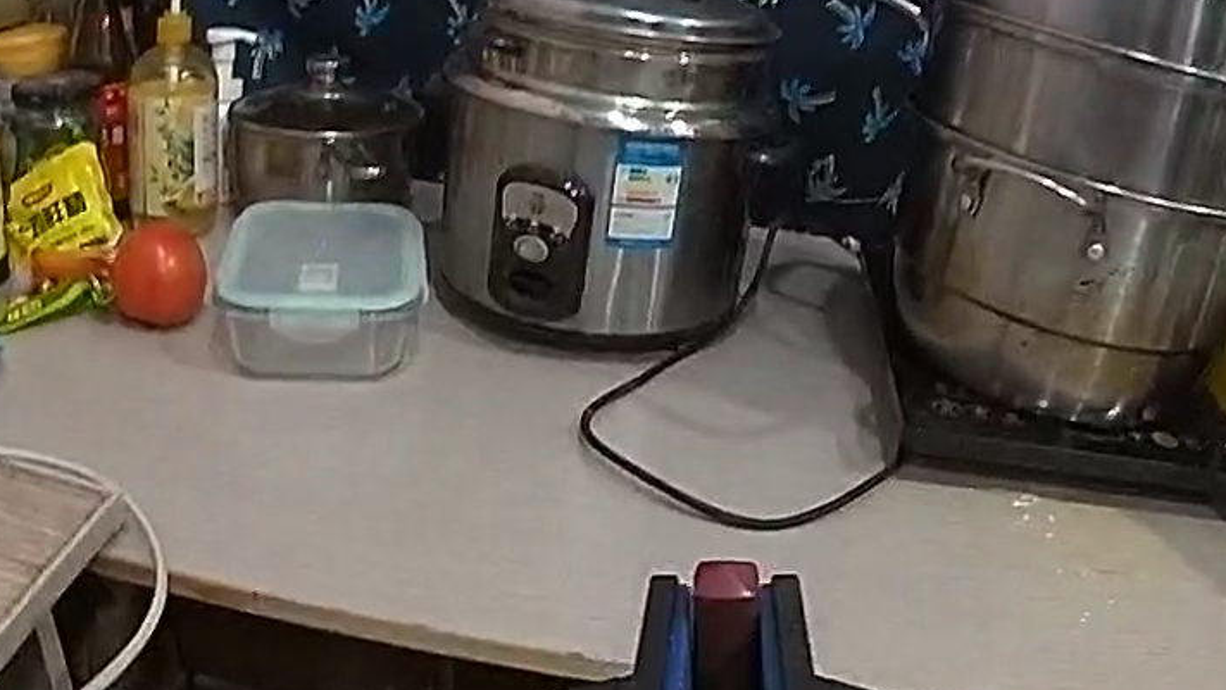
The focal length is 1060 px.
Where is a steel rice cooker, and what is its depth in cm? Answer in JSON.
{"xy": [611, 107], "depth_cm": 70.8}
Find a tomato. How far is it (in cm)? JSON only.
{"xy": [161, 263], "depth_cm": 69.7}
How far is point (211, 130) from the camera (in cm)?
84.1
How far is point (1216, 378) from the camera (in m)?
0.770
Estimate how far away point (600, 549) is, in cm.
57.9
